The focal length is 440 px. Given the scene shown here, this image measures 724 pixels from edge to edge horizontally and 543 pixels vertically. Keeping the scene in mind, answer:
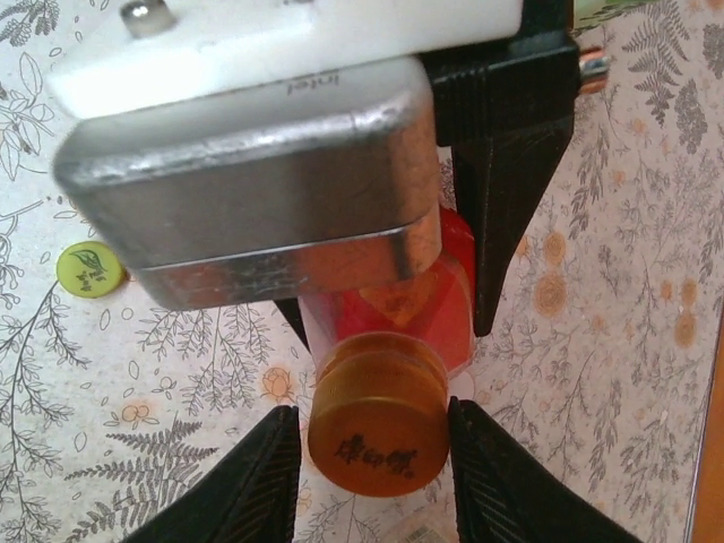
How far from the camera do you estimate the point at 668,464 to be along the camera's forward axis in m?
0.458

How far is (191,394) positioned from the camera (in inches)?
10.17

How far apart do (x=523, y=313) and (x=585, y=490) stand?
7.41 inches

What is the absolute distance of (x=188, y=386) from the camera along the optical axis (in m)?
0.257

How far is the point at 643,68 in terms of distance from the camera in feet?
1.368

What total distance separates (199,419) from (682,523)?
52.5 cm

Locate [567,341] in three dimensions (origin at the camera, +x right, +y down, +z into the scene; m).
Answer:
(0.180, 0.058, 0.387)

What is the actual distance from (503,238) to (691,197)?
1.513ft

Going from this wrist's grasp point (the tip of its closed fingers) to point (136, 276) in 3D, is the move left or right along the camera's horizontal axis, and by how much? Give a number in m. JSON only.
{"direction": "left", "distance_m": 0.030}

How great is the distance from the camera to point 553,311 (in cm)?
37.9

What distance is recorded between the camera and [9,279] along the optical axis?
0.219 m

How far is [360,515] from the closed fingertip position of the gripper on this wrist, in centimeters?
25.2

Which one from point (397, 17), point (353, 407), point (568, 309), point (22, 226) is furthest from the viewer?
point (568, 309)

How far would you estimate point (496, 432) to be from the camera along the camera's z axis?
75 mm

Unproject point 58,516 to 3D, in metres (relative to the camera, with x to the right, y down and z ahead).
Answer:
(-0.163, 0.128, 0.232)

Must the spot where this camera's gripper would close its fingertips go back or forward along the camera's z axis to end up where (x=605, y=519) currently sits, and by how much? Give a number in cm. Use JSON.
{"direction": "back", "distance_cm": 4.5}

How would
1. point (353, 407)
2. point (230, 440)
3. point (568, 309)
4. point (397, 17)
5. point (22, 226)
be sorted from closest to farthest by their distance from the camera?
point (397, 17) < point (353, 407) < point (22, 226) < point (230, 440) < point (568, 309)

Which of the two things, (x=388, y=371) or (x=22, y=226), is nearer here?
(x=388, y=371)

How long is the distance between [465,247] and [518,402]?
0.286m

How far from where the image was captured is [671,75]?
43.6 centimetres

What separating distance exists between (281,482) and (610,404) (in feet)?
1.404

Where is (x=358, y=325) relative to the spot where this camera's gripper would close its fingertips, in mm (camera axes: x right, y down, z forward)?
(-3, -20, 14)

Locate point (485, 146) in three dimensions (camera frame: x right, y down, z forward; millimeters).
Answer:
(29, -30, 103)

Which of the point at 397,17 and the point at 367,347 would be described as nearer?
the point at 397,17

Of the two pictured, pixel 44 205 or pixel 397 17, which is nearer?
pixel 397 17

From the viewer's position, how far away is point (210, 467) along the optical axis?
26.4 centimetres

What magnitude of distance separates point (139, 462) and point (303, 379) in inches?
4.08
